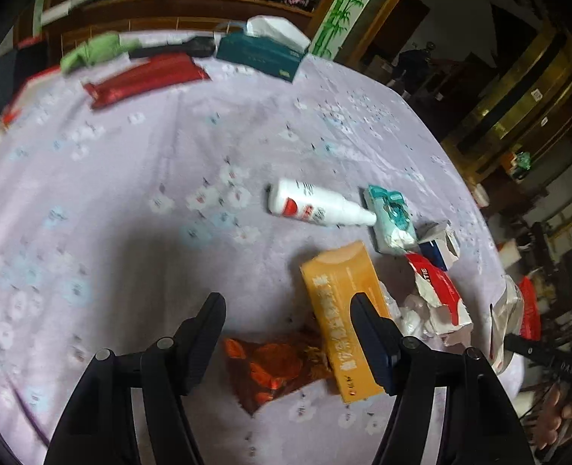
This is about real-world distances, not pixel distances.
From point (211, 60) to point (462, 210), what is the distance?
54.0 cm

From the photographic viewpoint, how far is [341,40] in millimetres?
834

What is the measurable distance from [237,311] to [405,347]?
11.0 cm

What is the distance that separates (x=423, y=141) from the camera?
43.7cm

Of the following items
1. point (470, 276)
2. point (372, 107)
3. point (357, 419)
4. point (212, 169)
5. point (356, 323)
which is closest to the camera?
point (356, 323)

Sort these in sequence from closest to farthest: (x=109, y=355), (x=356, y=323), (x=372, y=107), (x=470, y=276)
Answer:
1. (x=109, y=355)
2. (x=356, y=323)
3. (x=470, y=276)
4. (x=372, y=107)

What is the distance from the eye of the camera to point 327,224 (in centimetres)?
19.9

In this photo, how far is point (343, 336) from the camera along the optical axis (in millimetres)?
134

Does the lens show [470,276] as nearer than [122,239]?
No

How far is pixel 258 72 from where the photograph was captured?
32.0 centimetres

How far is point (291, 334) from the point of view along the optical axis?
152mm

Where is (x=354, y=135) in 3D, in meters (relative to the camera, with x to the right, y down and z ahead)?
(0.101, -0.146, 0.314)

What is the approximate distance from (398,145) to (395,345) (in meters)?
0.391

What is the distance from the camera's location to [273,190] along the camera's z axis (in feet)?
0.603

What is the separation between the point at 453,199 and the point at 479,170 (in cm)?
201.2

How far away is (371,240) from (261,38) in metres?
0.364

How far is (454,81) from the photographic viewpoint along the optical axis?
2.091 m

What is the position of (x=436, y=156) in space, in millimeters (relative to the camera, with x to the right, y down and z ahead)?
(344, -176, 429)

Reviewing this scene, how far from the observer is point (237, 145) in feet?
0.715

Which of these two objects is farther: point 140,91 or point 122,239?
point 140,91

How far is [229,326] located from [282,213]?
95 millimetres

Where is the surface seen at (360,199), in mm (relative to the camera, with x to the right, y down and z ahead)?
(82, -37, 244)

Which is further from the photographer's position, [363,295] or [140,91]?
[140,91]
